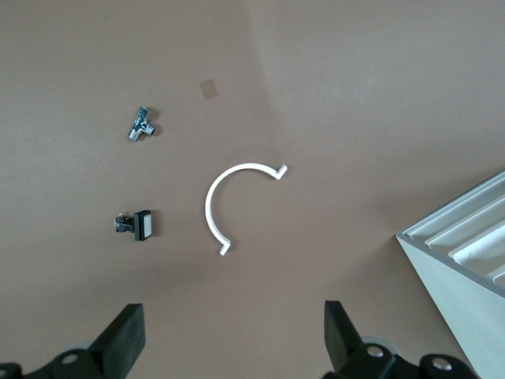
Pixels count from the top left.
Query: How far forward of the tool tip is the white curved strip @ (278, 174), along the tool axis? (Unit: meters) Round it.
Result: 0.39 meters.
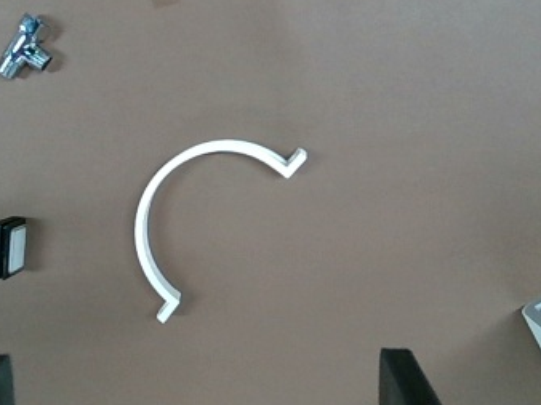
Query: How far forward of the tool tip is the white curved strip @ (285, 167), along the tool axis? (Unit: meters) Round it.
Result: 0.39 meters.
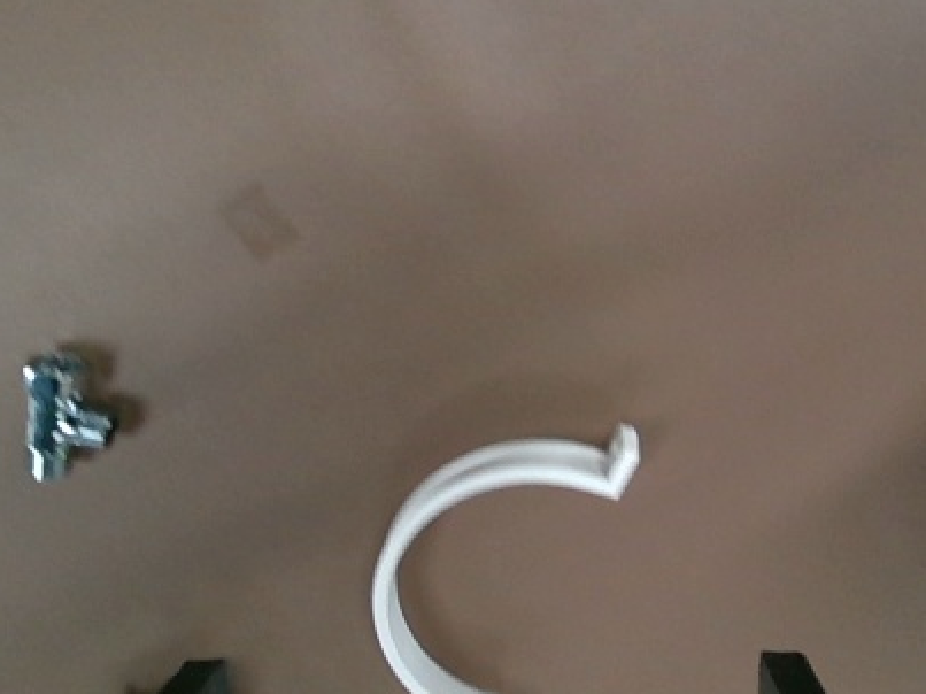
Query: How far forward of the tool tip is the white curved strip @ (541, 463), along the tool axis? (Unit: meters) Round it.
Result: 0.25 meters.
